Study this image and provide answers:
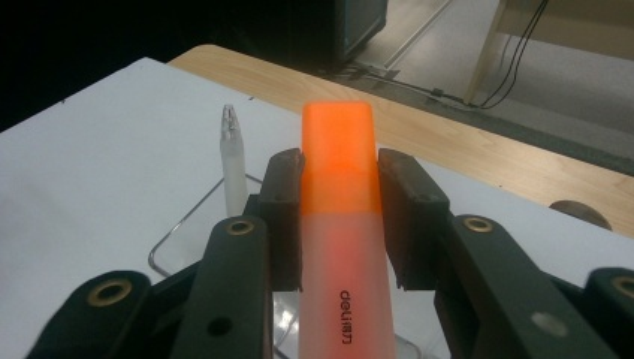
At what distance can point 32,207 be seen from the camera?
0.291 meters

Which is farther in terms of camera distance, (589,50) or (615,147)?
(615,147)

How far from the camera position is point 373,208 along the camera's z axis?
0.093 meters

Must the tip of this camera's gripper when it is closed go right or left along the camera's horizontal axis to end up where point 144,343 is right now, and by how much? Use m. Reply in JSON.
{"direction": "left", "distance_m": 0.038}

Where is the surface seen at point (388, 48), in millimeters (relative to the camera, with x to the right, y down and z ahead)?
(428, -783, 1945)

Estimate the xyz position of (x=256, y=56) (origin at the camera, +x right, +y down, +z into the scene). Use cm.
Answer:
(-28.3, -57.9, 152.6)

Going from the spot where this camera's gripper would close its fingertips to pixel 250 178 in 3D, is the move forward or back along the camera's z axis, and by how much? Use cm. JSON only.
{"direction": "forward", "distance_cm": 19.3}

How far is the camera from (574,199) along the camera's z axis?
0.303 meters

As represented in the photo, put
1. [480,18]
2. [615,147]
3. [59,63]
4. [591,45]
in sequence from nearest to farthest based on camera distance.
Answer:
1. [59,63]
2. [591,45]
3. [615,147]
4. [480,18]

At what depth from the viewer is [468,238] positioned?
0.219ft

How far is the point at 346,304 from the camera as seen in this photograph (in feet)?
0.267

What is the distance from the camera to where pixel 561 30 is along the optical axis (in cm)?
113.2

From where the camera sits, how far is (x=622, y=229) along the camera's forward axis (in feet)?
0.920

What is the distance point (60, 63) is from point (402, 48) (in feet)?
5.548

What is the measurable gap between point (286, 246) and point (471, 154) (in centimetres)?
32.2

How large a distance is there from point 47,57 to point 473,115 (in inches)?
61.26

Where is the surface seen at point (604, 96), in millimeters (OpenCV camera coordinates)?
(1409, -405, 1579)

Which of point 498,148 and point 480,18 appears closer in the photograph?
point 498,148

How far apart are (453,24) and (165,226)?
241.5 centimetres

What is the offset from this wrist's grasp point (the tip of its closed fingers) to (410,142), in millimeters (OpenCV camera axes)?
(95, -47, 249)

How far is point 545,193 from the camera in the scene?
1.014 ft

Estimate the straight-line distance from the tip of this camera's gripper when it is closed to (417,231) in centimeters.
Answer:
4.0

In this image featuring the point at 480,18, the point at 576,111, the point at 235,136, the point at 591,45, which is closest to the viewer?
the point at 235,136

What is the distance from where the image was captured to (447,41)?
79.15 inches

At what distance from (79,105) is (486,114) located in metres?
1.559

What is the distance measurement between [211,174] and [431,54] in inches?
75.04

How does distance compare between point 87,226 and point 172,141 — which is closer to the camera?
point 87,226
